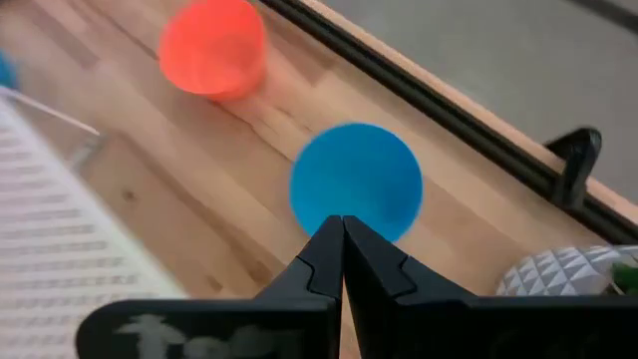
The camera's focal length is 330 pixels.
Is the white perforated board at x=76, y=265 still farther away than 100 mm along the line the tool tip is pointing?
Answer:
No
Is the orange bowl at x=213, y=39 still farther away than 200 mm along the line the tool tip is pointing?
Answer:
Yes
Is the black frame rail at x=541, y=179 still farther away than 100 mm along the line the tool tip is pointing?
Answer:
Yes
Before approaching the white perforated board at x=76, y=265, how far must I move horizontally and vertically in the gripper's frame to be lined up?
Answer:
You'd move 169 mm to the left and 72 mm down.
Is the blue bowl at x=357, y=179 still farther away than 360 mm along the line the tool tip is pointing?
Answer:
No
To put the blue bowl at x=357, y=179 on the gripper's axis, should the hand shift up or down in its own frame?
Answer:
In gripper coordinates, the vertical direction toward the blue bowl at x=357, y=179 is down.
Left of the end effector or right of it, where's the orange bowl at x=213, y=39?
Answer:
Easy: left.
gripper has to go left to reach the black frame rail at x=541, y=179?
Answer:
No
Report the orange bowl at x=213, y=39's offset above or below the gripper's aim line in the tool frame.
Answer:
In the end effector's frame, the vertical correction needed to align with the orange bowl at x=213, y=39 is 75 mm up.
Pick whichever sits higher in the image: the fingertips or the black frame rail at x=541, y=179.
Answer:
In the image, the black frame rail at x=541, y=179 appears higher than the fingertips.
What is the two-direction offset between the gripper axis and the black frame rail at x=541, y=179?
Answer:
To center the black frame rail at x=541, y=179 on the tool axis, the gripper moves 200 mm to the right and 52 mm down.
